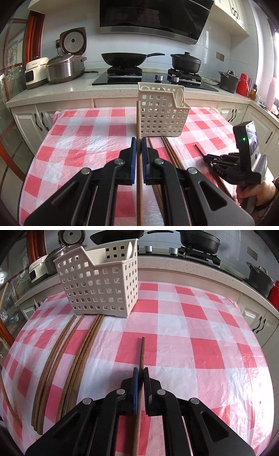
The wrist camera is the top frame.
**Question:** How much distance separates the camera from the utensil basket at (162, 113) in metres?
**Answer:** 0.283 m

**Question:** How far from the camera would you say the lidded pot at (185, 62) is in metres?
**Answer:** 0.633 m

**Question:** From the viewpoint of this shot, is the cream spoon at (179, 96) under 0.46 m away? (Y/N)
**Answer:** Y

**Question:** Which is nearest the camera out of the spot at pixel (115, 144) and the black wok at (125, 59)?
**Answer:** the spot at pixel (115, 144)

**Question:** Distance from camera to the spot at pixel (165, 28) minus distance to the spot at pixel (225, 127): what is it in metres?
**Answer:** 0.298 m

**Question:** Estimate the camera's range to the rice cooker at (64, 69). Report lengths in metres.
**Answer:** 0.523 m

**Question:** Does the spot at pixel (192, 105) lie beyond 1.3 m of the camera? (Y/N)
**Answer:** N

